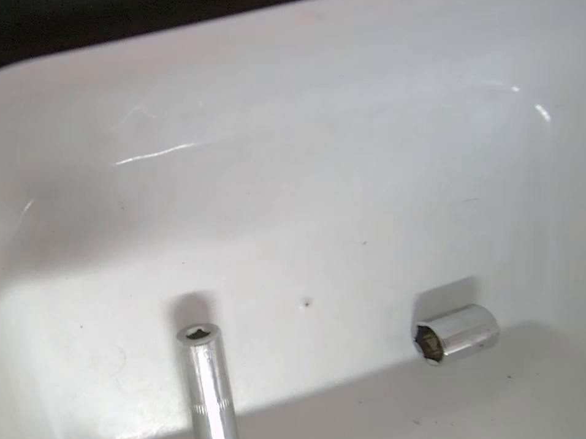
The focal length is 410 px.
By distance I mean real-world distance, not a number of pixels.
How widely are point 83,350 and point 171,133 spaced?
7.7 cm

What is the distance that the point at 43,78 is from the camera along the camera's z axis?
65mm

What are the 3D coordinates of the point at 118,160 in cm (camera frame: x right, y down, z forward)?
(-5.6, -1.8, 12.7)

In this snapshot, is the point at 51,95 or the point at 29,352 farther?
the point at 29,352

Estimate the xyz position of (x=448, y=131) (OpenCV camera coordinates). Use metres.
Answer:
(0.054, -0.029, 0.183)

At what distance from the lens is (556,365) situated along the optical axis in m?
0.211

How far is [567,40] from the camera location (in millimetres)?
166

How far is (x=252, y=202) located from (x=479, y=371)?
0.129m

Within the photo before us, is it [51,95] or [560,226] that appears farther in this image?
[560,226]

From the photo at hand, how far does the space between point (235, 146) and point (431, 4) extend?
68 millimetres

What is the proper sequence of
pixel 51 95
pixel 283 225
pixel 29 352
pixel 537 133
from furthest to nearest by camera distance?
pixel 537 133
pixel 283 225
pixel 29 352
pixel 51 95

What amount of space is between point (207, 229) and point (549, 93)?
133 millimetres

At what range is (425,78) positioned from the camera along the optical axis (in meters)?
0.171

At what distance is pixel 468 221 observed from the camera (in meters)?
0.194

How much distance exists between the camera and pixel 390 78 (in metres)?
0.162

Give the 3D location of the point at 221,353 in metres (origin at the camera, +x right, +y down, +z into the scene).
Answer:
(-0.027, 0.048, 0.153)

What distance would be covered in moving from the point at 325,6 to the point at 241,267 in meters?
0.088

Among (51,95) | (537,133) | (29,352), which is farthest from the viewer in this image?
(537,133)

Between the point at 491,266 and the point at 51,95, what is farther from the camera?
the point at 491,266

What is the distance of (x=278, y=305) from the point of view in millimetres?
162

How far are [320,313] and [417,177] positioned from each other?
0.197ft

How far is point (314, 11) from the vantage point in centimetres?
8.6

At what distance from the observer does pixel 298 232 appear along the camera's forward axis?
6.34 inches
